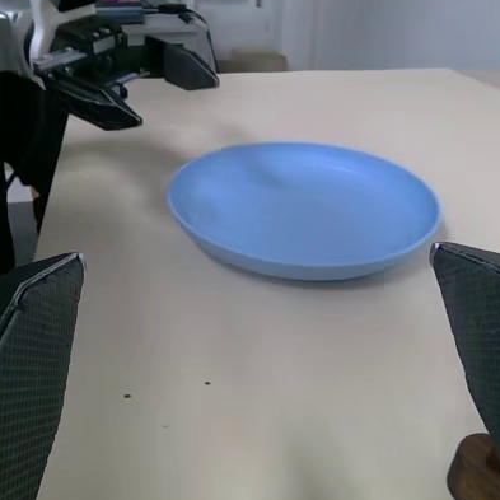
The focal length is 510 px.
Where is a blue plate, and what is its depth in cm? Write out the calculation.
Position in the image: (288, 210)
Endpoints: (172, 211), (439, 211)
Apparent size = 439 - 172 = 267 px
Actual size ≈ 17.8 cm
Distance from the camera = focal length × actual size / apparent size = 510 × 17.8 / 267 = 34.0 cm
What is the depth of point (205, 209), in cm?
36.6
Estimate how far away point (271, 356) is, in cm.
24.5
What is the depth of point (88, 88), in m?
0.312
